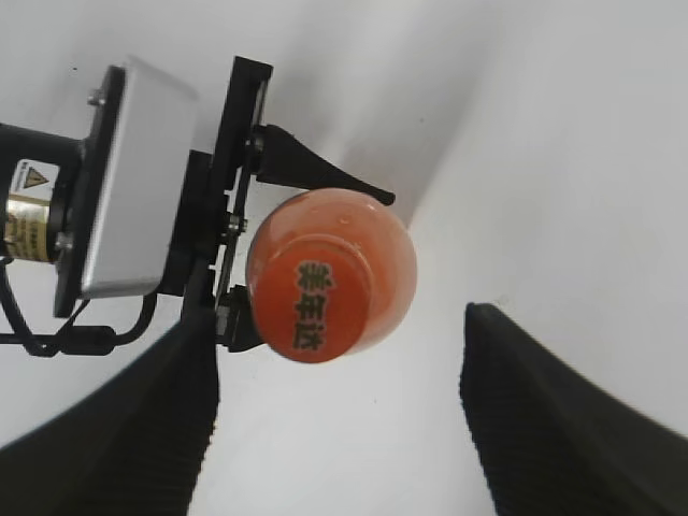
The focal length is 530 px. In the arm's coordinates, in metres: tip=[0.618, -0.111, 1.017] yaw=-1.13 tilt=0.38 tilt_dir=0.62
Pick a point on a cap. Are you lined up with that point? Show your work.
Cap: at (314, 304)
Spot straight below the gripper: (344, 331)
Gap right in the picture ~ -0.008 m
Gap up in the picture ~ 0.007 m
Picture right, in the arm's axes = (cos(yaw), sin(yaw)) = (cos(-1.13), sin(-1.13)) = (0.427, -0.904)
Picture up, in the arm's axes = (-sin(yaw), cos(yaw)) = (0.904, 0.427)
Move = gap right * picture right + gap up * picture up = -0.008 * (0.427, -0.904) + 0.007 * (0.904, 0.427) = (0.003, 0.010) m
Goal = tip + move = (0.618, -0.111) + (0.003, 0.010) = (0.621, -0.101) m
Distance to move = sqrt(0.003**2 + 0.010**2) = 0.010 m
Lined up (within 0.02 m)? 0.010 < 0.02, so yes
